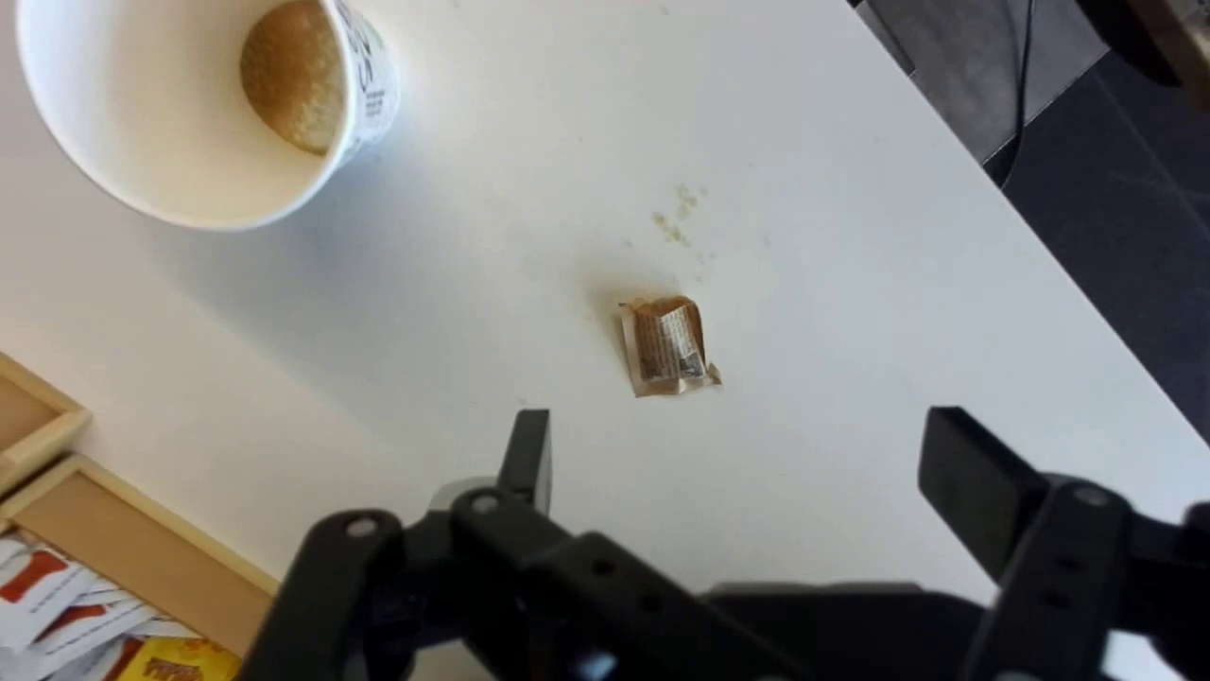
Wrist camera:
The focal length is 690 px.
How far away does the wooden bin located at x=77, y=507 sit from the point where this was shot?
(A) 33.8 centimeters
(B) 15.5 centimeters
(A) 33.8 centimeters
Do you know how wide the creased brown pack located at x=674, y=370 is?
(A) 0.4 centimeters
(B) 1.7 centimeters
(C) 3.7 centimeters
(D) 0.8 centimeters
(C) 3.7 centimeters
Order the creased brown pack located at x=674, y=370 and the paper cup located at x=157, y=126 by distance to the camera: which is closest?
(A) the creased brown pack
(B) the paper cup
(B) the paper cup
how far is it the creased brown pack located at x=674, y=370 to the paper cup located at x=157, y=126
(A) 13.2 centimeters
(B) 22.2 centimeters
(B) 22.2 centimeters
